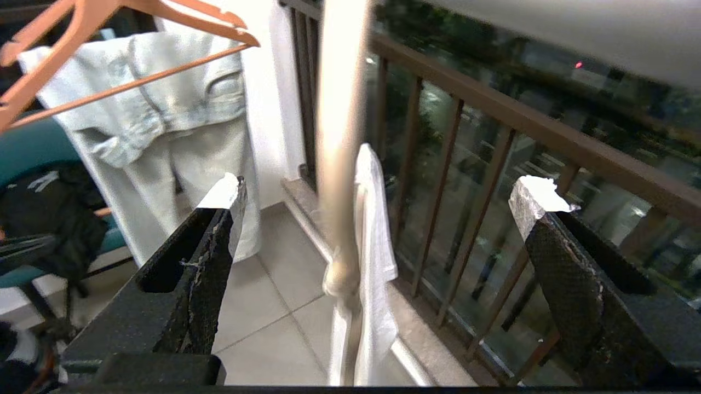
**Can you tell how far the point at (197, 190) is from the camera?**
103.7 cm.

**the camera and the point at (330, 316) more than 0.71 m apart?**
Yes.

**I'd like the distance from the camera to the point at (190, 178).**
101.8 cm.

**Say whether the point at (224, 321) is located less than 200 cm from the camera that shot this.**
Yes.

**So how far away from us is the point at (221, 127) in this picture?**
95.6 cm.

